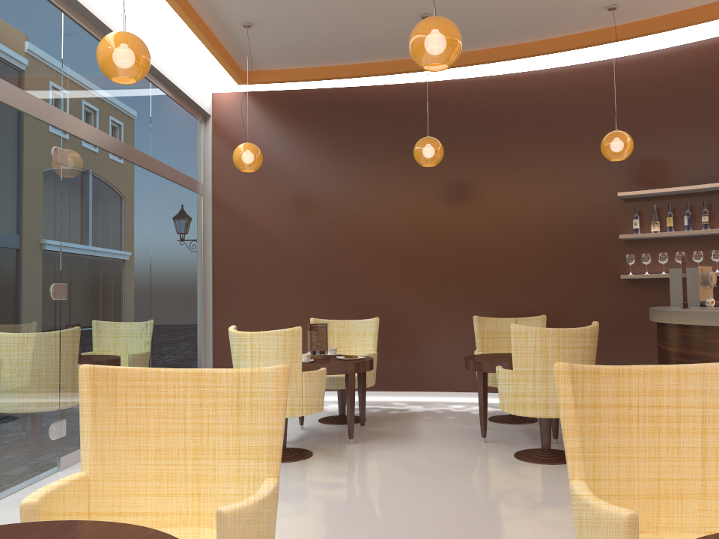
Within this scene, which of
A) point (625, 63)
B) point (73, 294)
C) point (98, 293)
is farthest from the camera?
point (625, 63)

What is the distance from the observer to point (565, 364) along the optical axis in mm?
2022

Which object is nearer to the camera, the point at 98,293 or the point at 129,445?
the point at 129,445

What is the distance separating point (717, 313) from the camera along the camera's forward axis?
4297 millimetres

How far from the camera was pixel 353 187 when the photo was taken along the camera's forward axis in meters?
8.06

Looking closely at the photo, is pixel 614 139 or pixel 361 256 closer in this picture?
pixel 614 139

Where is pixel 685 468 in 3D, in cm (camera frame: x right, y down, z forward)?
(105, 64, 214)

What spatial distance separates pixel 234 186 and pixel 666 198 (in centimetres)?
495

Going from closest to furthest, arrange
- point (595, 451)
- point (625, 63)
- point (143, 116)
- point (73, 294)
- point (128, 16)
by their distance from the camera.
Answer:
point (595, 451) → point (73, 294) → point (128, 16) → point (143, 116) → point (625, 63)

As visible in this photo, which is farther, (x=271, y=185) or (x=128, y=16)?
(x=271, y=185)

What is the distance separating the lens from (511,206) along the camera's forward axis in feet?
25.0

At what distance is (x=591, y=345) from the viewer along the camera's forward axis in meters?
4.77

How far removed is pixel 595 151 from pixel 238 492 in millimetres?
6249

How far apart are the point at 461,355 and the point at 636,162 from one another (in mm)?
2876

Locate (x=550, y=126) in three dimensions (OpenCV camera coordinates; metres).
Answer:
(2.17, -1.63, 7.51)

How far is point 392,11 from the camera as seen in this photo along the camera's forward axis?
644 cm

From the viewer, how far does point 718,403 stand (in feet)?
6.98

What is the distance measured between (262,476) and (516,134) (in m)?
6.35

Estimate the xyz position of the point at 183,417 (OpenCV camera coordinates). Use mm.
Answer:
(-609, 513, 2318)

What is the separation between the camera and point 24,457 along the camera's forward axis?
4427 mm

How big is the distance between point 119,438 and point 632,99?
6.60 m

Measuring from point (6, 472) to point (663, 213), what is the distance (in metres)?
6.33

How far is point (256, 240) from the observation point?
26.8ft
